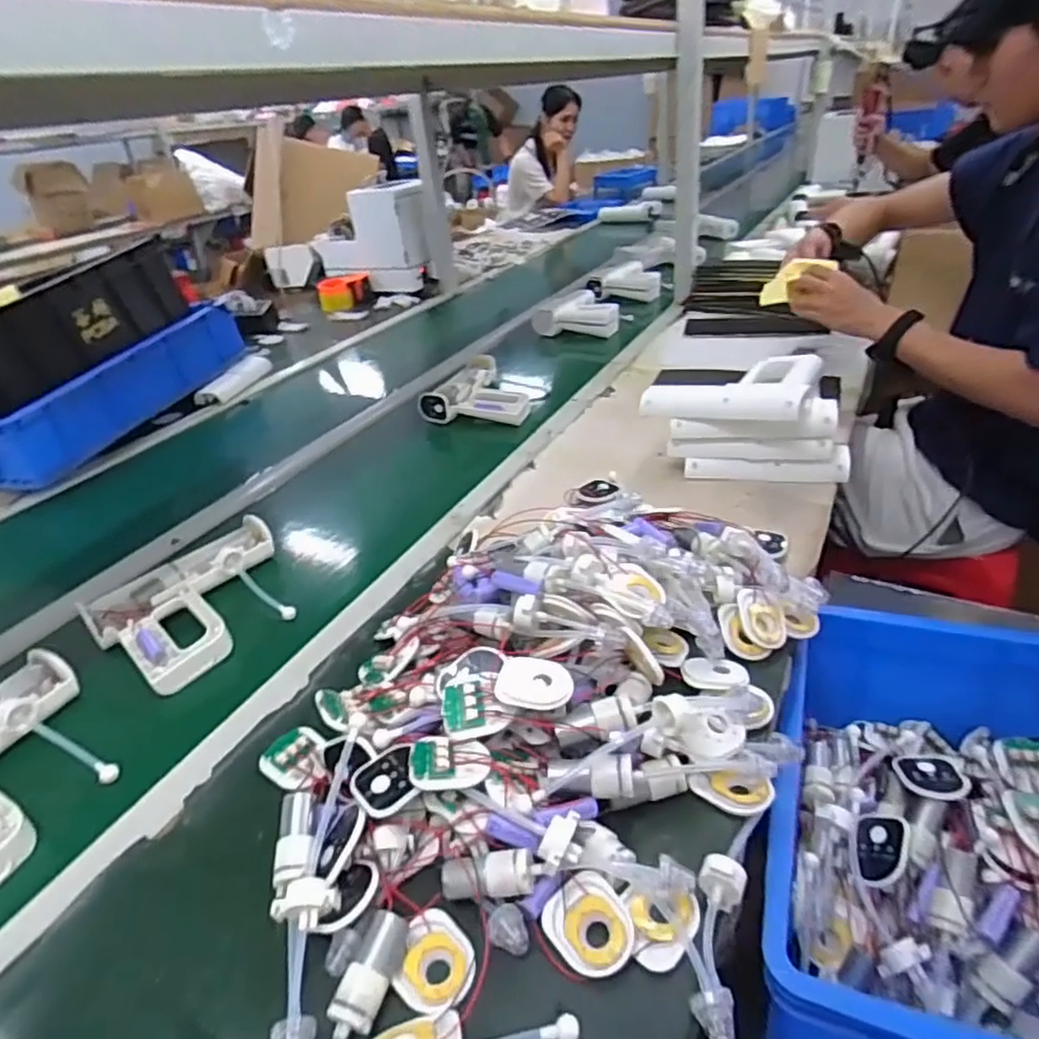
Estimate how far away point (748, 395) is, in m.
0.88
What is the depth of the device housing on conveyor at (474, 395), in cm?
119.9
